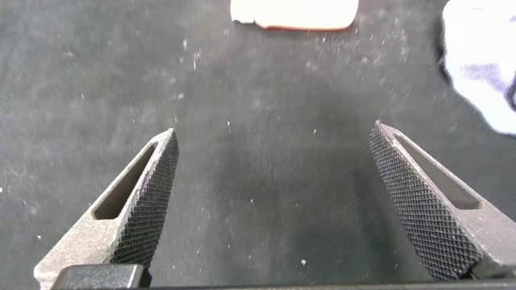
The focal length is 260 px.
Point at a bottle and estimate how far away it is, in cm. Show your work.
Location: (294, 13)
Edges: (230, 15), (355, 15)
Size in pixels = 355 - 230 = 125 px
Real size ≈ 11.7 cm
Depth = focal length × real size / size in pixels = 260 × 11.7 / 125 = 24.3 cm
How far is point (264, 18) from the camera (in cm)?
24.4
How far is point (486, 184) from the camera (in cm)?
19.7
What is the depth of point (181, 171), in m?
0.20
